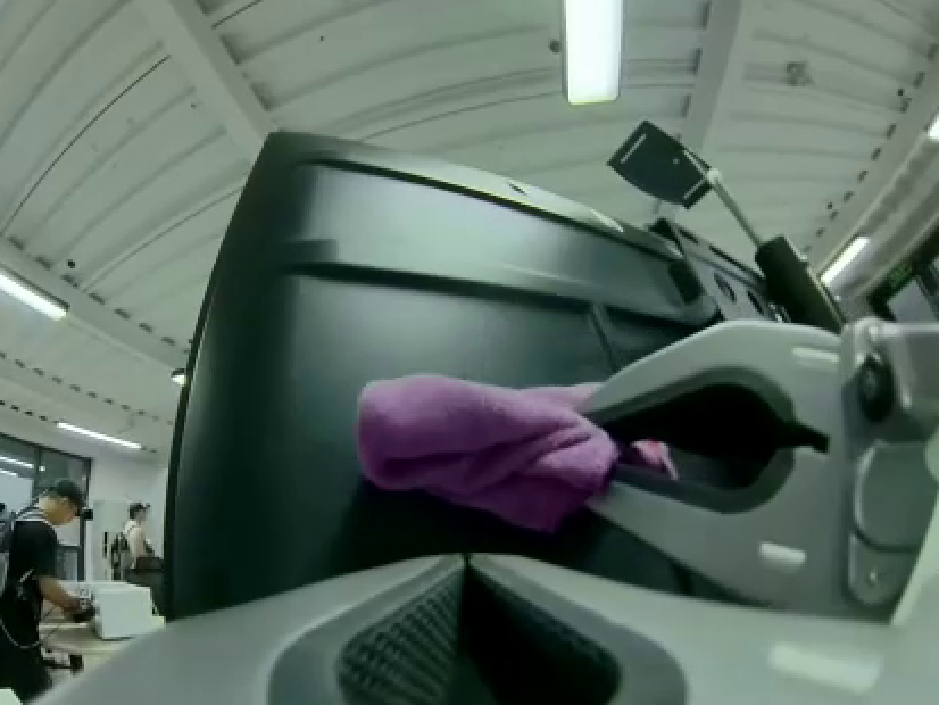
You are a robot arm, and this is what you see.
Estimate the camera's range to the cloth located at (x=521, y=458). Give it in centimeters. From the viewpoint of this photo, the cloth located at (x=521, y=458) is 12.8 cm away.
